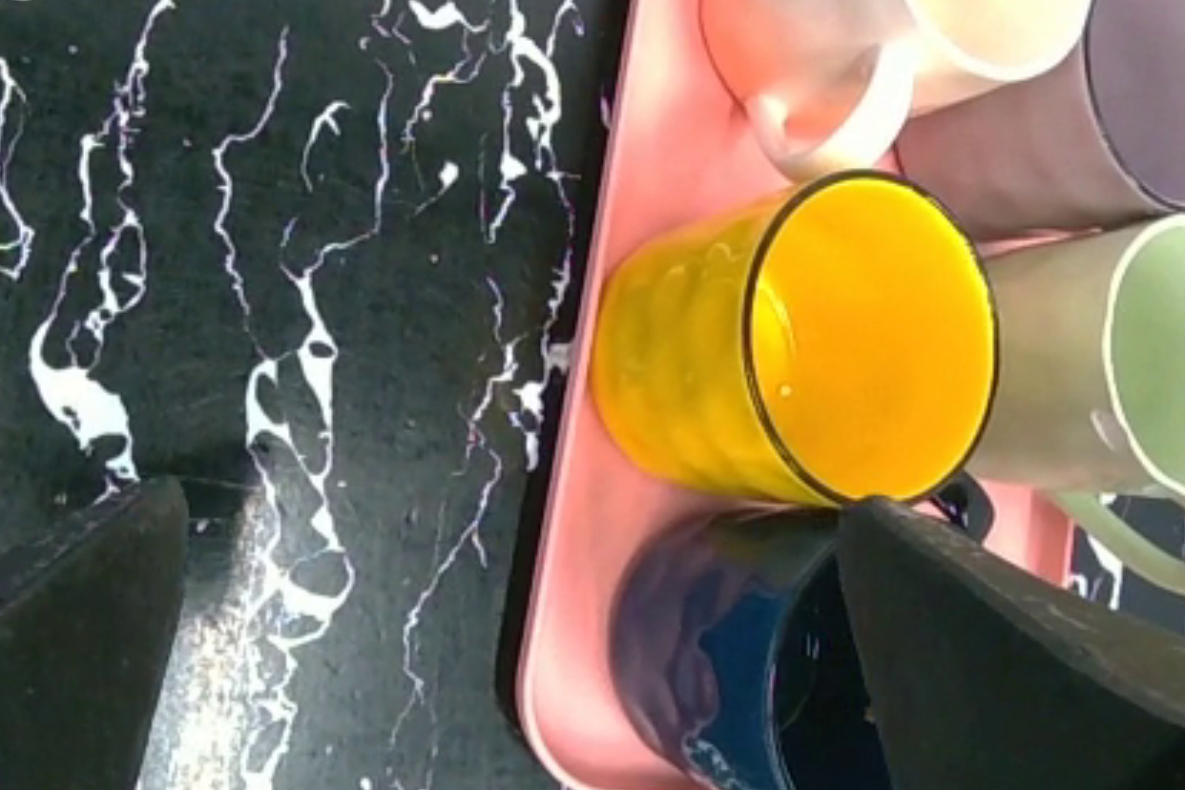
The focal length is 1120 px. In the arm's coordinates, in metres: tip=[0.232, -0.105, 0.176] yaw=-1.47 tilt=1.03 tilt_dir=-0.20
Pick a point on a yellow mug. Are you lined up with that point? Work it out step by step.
Yellow mug: pixel (794, 344)
Where the gripper would land if lowered vertically: (244, 491)
Offset right in the image ≈ 0.171 m
Offset up in the image ≈ 0.049 m
Image right, in the arm's axes = (cos(yaw), sin(yaw)) = (cos(-1.47), sin(-1.47)) = (0.101, -0.995)
Image up, in the arm's axes = (-sin(yaw), cos(yaw)) = (0.995, 0.101)
Move = offset right * image right + offset up * image up = 0.171 * (0.101, -0.995) + 0.049 * (0.995, 0.101) = (0.066, -0.165) m
New position = tip + move = (0.232, -0.105) + (0.066, -0.165) = (0.298, -0.270) m
Length of the move = sqrt(0.066^2 + (-0.165)^2) = 0.178 m
Lined up (within 0.02 m)? 0.178 >= 0.02, so no
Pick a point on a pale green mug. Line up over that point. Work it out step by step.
Pale green mug: pixel (1143, 342)
Where the gripper would land if lowered vertically: (244, 491)
Offset right in the image ≈ 0.288 m
Offset up in the image ≈ 0.053 m
Image right, in the arm's axes = (cos(yaw), sin(yaw)) = (cos(-1.47), sin(-1.47)) = (0.101, -0.995)
Image up, in the arm's axes = (-sin(yaw), cos(yaw)) = (0.995, 0.101)
Move = offset right * image right + offset up * image up = 0.288 * (0.101, -0.995) + 0.053 * (0.995, 0.101) = (0.082, -0.281) m
New position = tip + move = (0.232, -0.105) + (0.082, -0.281) = (0.314, -0.386) m
Length of the move = sqrt(0.082^2 + (-0.281)^2) = 0.293 m
Lined up before moving (within 0.02 m)? 0.293 >= 0.02, so no
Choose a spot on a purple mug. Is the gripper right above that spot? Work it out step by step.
Purple mug: pixel (1143, 127)
Where the gripper would land if lowered vertically: (244, 491)
Offset right in the image ≈ 0.249 m
Offset up in the image ≈ 0.115 m
Image right, in the arm's axes = (cos(yaw), sin(yaw)) = (cos(-1.47), sin(-1.47)) = (0.101, -0.995)
Image up, in the arm's axes = (-sin(yaw), cos(yaw)) = (0.995, 0.101)
Move = offset right * image right + offset up * image up = 0.249 * (0.101, -0.995) + 0.115 * (0.995, 0.101) = (0.140, -0.236) m
New position = tip + move = (0.232, -0.105) + (0.140, -0.236) = (0.372, -0.341) m
Length of the move = sqrt(0.140^2 + (-0.236)^2) = 0.274 m
Lined up (within 0.02 m)? 0.274 >= 0.02, so no
